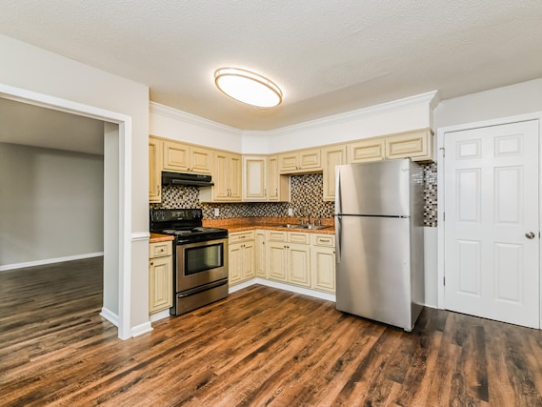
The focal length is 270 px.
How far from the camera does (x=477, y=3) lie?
5.29 feet

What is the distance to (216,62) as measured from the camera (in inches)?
89.4

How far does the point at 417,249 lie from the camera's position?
2.93 metres

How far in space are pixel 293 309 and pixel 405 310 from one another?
122 centimetres

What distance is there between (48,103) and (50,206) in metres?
4.80

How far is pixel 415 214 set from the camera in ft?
9.31

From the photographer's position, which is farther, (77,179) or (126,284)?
(77,179)

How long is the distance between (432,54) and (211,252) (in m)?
3.03

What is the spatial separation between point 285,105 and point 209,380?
2.89 metres

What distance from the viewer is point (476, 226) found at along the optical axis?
299 centimetres

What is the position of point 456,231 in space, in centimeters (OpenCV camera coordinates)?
(217, 32, 312)

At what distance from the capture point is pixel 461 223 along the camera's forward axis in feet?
10.1

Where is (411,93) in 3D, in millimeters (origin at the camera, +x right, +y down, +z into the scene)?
(1544, -1208, 2941)

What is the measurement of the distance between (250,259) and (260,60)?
2.77 metres

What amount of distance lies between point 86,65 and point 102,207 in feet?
16.9

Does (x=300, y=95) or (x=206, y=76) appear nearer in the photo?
(x=206, y=76)

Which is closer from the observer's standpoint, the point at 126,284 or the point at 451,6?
the point at 451,6

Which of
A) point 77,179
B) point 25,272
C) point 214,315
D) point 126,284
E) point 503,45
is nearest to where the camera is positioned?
point 503,45

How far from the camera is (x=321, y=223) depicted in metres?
4.19

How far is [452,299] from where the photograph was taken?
10.3ft

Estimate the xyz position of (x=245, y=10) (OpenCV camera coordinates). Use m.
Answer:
(-0.16, -1.20, 1.65)

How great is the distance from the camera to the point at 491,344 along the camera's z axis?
239cm

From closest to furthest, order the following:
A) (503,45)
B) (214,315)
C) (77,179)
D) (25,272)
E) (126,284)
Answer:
(503,45) → (126,284) → (214,315) → (25,272) → (77,179)
